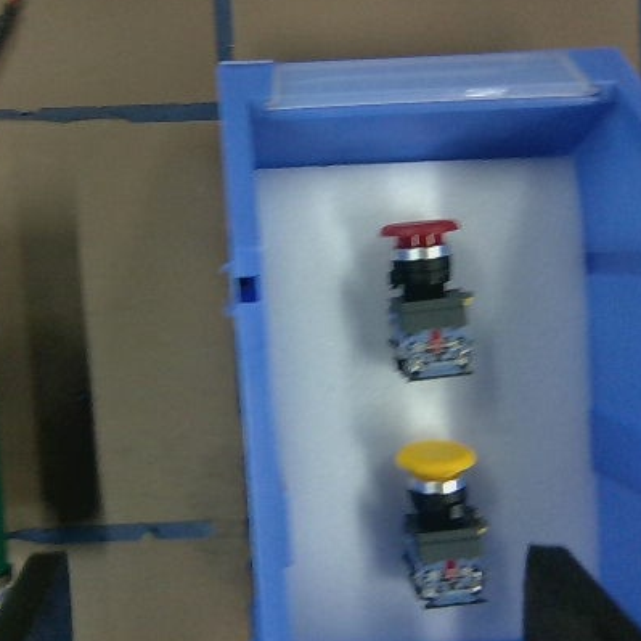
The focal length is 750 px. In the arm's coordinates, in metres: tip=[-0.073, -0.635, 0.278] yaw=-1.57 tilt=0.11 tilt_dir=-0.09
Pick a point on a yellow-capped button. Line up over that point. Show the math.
Yellow-capped button: pixel (437, 516)
Going straight down, the gripper lands at: (264, 432)
Offset right in the picture ≈ 0.090 m
Offset up in the picture ≈ -0.059 m
Picture right, in the arm's axes = (cos(yaw), sin(yaw)) = (cos(-1.57), sin(-1.57)) = (0.001, -1.000)
Picture up, in the arm's axes = (-sin(yaw), cos(yaw)) = (1.000, 0.001)
Move = offset right × picture right + offset up × picture up = 0.090 × (0.001, -1.000) + (-0.059) × (1.000, 0.001) = (-0.059, -0.090) m
Goal = tip + move = (-0.073, -0.635) + (-0.059, -0.090) = (-0.132, -0.725) m
Distance to move = √((-0.059)² + (-0.090)²) = 0.108 m
Lined up before moving (within 0.02 m)? 0.108 ≥ 0.02, so no
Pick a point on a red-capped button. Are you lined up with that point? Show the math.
Red-capped button: pixel (428, 298)
Going straight down, the gripper lands at: (264, 432)
Offset right in the picture ≈ 0.087 m
Offset up in the picture ≈ 0.053 m
Picture right, in the arm's axes = (cos(yaw), sin(yaw)) = (cos(-1.57), sin(-1.57)) = (0.001, -1.000)
Picture up, in the arm's axes = (-sin(yaw), cos(yaw)) = (1.000, 0.001)
Move = offset right × picture right + offset up × picture up = 0.087 × (0.001, -1.000) + 0.053 × (1.000, 0.001) = (0.053, -0.087) m
Goal = tip + move = (-0.073, -0.635) + (0.053, -0.087) = (-0.020, -0.722) m
Distance to move = √(0.053² + (-0.087)²) = 0.102 m
Lined up (within 0.02 m)? 0.102 ≥ 0.02, so no
